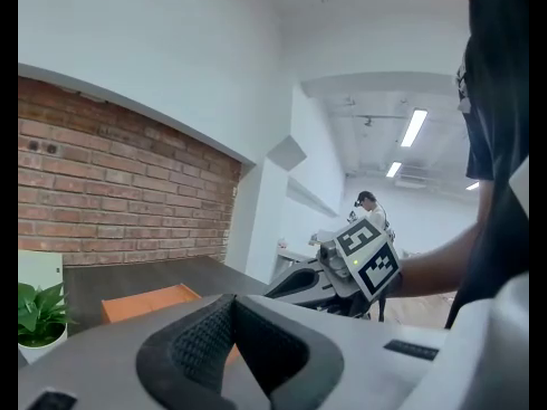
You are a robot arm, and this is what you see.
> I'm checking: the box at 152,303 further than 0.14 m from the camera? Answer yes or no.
Yes
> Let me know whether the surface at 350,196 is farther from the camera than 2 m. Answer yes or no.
Yes
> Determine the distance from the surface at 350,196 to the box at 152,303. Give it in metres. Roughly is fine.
That's roughly 6.0 m.
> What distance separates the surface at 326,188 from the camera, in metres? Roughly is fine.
The surface at 326,188 sits about 3.3 m away.
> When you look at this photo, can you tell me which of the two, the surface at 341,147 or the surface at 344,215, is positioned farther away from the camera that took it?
The surface at 344,215, by depth.
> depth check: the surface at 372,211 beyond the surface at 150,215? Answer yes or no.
Yes
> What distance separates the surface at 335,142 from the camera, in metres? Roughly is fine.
I'd say 3.8 m.
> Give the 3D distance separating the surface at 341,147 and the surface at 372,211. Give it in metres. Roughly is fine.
roughly 2.9 m
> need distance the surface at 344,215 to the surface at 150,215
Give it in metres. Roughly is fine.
About 5.6 m.
